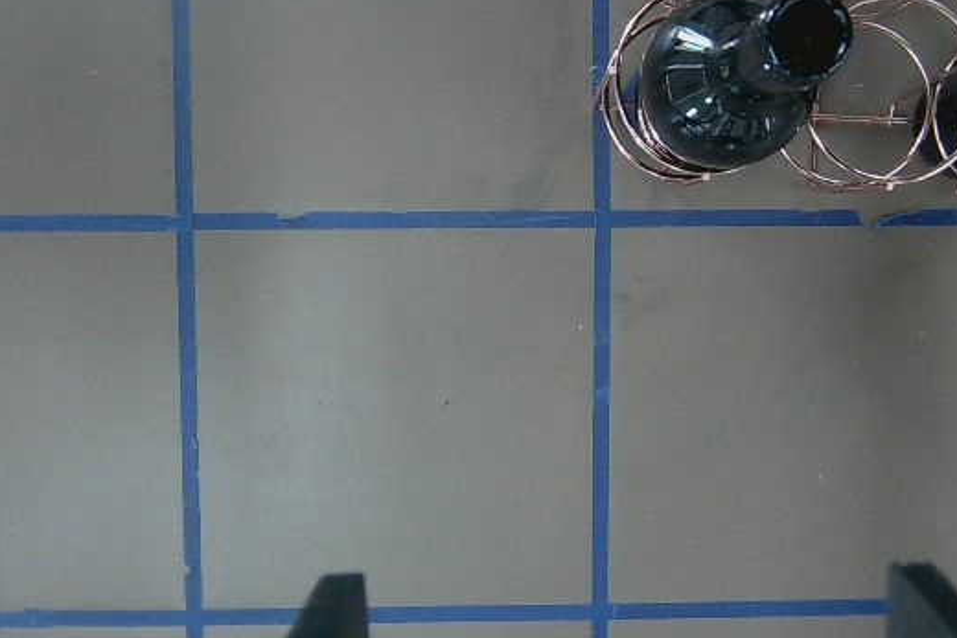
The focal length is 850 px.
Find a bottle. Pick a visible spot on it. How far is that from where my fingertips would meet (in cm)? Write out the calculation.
Where the fingertips would meet: pixel (622, 585), depth ≈ 16.0 cm
Bottle: pixel (735, 65), depth ≈ 29.3 cm
Ahead = object depth - fingertip depth = 29.3 - 16.0 = 13.3 cm
Right of the fingertips ≈ 4.8 cm
Down from the fingertips ≈ -12.9 cm
Total distance = sqrt(ahead^2 + right^2 + down^2) = sqrt(13.3^2 + 4.8^2 + (-12.9)^2) = 19.1 cm
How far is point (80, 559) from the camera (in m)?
0.510
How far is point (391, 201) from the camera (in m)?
0.500
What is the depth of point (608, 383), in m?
0.511
